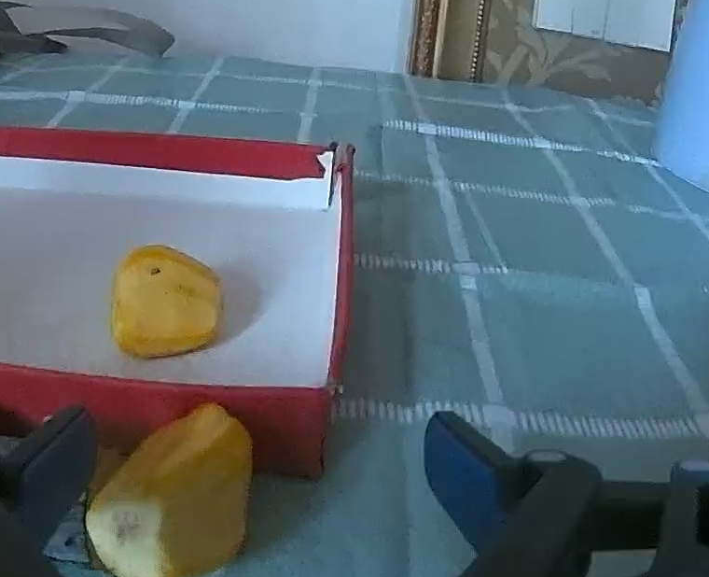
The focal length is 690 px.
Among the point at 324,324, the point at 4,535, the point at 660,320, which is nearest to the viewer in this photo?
the point at 4,535

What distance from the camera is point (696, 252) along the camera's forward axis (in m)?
0.379

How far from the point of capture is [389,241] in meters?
0.344

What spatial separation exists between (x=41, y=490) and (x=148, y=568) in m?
0.054

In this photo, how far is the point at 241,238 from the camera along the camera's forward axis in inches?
12.57

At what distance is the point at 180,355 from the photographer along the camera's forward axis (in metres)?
0.244

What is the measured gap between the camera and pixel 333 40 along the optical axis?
0.786 meters

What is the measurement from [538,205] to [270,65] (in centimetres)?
32.7

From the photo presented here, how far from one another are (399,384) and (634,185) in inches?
11.77

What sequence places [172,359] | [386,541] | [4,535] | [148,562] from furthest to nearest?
[172,359], [386,541], [148,562], [4,535]

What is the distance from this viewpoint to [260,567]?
173 mm

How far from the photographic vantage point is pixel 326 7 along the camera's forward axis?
2.515ft

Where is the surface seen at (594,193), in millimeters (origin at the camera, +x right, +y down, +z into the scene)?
(158, -60, 433)

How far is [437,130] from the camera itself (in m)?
0.501

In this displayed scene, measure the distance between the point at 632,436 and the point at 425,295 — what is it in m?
0.110

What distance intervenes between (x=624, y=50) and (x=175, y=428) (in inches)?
28.30

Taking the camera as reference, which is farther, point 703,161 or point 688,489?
point 703,161

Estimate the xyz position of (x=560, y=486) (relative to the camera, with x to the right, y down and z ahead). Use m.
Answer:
(0.028, 0.026, 0.088)

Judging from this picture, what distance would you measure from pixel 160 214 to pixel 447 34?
471mm

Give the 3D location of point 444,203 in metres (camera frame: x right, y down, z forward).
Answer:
(0.051, -0.048, 0.392)

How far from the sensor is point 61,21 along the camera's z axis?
0.600 metres

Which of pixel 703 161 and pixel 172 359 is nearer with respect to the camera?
pixel 172 359

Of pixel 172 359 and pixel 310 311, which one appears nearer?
pixel 172 359
